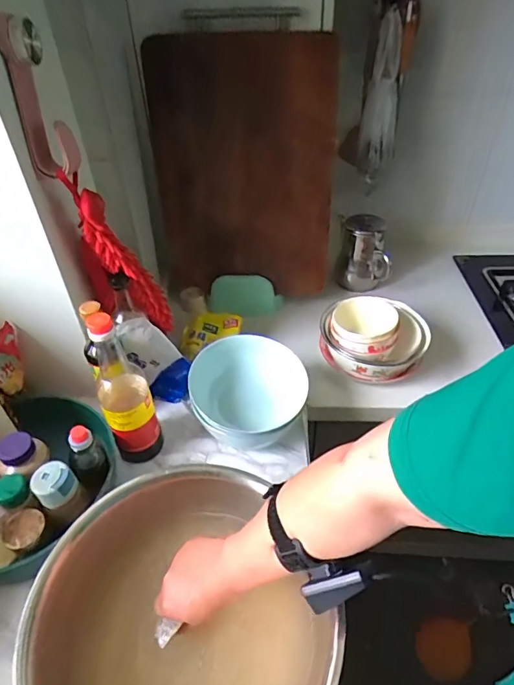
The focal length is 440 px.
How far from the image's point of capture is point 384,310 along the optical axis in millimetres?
905

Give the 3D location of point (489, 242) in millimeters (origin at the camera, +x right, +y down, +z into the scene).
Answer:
(661, -284, 1260)

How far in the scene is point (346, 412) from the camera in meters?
0.831

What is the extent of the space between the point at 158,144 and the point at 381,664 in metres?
1.358

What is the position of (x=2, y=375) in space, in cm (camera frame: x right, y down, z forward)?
(-43.1, 5.5, 75.1)

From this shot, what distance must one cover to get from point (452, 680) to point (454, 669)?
25mm

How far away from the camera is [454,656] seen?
3.724 ft

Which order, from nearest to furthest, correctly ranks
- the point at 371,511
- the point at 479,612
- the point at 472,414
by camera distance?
the point at 472,414, the point at 371,511, the point at 479,612

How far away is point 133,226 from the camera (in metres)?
0.878

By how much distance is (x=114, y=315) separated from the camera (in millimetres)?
774

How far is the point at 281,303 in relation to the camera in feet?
3.457

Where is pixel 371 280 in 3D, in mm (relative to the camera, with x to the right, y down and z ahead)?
(279, -152, 1083)

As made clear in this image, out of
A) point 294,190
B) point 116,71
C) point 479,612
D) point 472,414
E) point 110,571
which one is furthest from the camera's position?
point 479,612

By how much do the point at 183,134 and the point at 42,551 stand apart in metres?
0.734

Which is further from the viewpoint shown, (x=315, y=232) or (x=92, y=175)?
(x=315, y=232)

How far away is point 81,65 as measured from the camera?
669mm

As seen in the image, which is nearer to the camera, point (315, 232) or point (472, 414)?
point (472, 414)

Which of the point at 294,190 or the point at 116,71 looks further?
the point at 294,190

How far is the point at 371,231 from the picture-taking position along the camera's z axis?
3.369 ft

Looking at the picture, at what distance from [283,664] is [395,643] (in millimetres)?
862

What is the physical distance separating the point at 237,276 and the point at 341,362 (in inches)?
12.57

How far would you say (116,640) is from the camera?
1.711 ft

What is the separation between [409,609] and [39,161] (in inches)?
52.39
